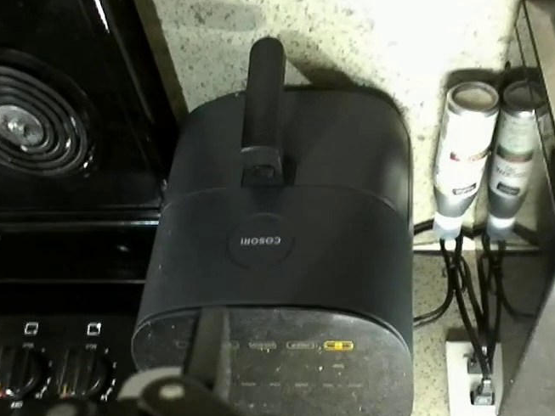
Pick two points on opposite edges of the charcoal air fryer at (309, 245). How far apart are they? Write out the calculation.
Actual size ≈ 23.8 cm
Opposite edges: (161, 212), (412, 268)
Size in pixels = √((412 − 161)² + (268 − 212)²) = 257 px
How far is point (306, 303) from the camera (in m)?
0.483
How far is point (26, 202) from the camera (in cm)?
74.5
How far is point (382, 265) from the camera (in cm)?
52.1
